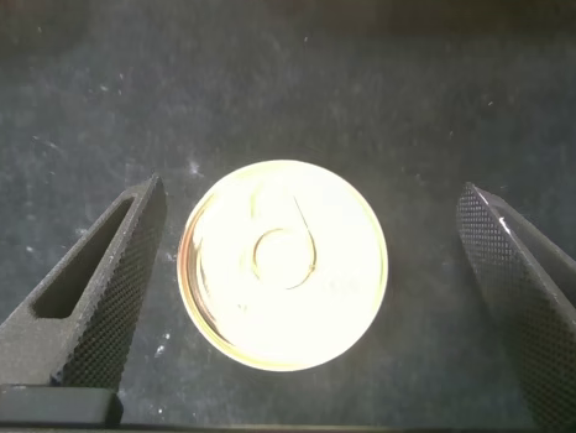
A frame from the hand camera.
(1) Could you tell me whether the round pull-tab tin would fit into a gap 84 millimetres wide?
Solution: Yes
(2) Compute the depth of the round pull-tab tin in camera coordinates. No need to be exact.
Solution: 128 millimetres
